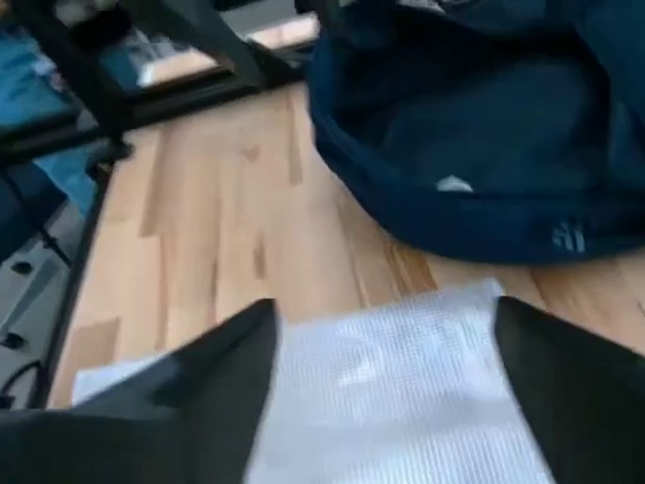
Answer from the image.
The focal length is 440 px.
Find the depth of the spot at pixel 199,402.
Options: 3.7 cm | 10.8 cm | 6.3 cm | 18.4 cm

6.3 cm

What is the depth value of the spot at pixel 74,93?
Options: 27.7 cm | 54.5 cm

54.5 cm

The spot at pixel 59,58 is how far from the camera?
Options: 50.8 cm | 26.4 cm

50.8 cm

What's the depth of the spot at pixel 419,315 in this frame?
Options: 122.7 cm | 62.0 cm | 31.3 cm | 15.8 cm

31.3 cm

What's farther from the viewpoint: the spot at pixel 74,59 or the spot at pixel 168,93?
Options: the spot at pixel 168,93 | the spot at pixel 74,59

the spot at pixel 168,93

What's the spatial distance between the spot at pixel 74,59 and the spot at pixel 74,93?
Options: 3.2 cm | 4.6 cm | 2.3 cm

4.6 cm

Please estimate how far the spot at pixel 96,183 lies from the spot at pixel 59,58.
Options: 23.3 cm | 8.8 cm | 14.3 cm | 5.4 cm

14.3 cm

How far is the spot at pixel 168,93 to the spot at pixel 199,402?
Options: 61.0 cm | 131.2 cm

61.0 cm

